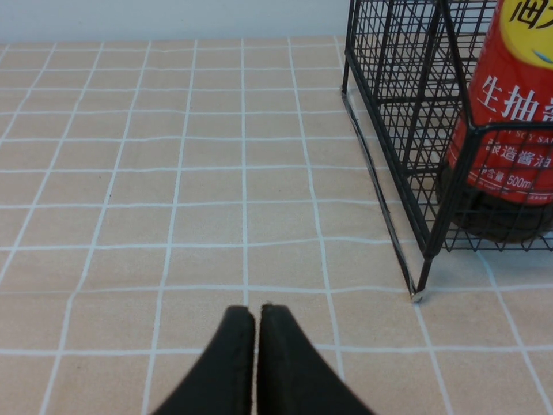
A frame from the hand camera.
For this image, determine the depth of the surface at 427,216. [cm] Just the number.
30.8
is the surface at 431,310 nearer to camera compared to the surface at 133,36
Yep.
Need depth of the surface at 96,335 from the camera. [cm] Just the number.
25.8
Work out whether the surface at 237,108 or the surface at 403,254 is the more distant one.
surface at 237,108
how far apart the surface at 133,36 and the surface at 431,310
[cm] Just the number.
42.2
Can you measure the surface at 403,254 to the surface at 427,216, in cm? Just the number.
2.6
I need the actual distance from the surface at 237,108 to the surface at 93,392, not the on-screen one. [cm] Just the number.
27.0
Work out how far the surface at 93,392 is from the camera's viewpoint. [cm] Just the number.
23.4
